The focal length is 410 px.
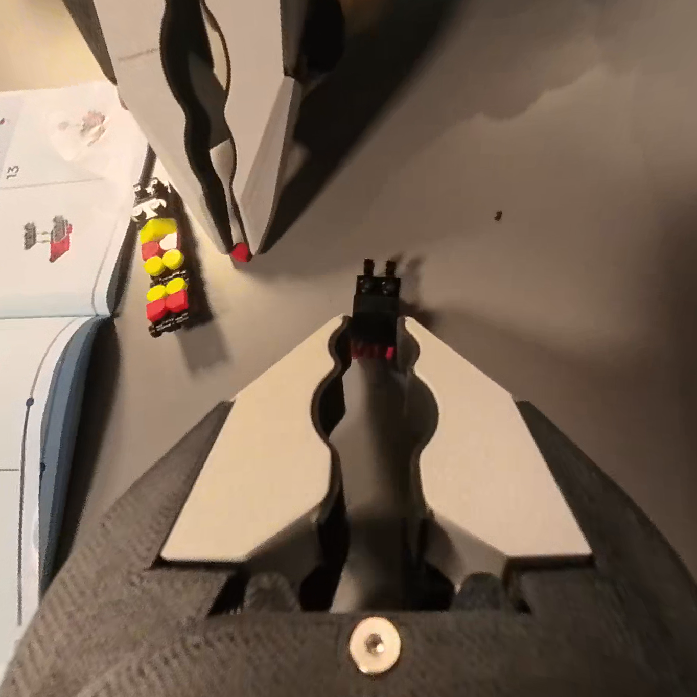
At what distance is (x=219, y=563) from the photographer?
63 millimetres

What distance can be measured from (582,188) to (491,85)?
67mm

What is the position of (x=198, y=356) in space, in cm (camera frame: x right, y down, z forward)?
(-5.8, 0.4, 17.0)

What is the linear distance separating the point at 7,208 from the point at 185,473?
21.2cm

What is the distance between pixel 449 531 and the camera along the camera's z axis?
0.066 meters

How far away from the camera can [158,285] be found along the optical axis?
174 mm

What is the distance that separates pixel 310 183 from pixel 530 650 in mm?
182

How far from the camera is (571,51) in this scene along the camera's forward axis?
7.20 inches

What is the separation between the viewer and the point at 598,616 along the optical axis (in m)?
0.053

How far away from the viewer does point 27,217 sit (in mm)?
212

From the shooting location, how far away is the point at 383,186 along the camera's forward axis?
0.179 metres

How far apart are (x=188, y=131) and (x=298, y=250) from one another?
2.18 inches

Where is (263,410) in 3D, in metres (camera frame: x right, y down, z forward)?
(-0.018, 0.014, 0.094)

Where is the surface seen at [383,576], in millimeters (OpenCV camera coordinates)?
(12, 73, 128)

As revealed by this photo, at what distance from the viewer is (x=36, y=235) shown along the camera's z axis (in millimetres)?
206

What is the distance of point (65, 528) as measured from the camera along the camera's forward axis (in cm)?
15.7

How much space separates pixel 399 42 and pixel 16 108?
206 mm

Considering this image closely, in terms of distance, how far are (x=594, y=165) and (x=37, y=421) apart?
0.230 m
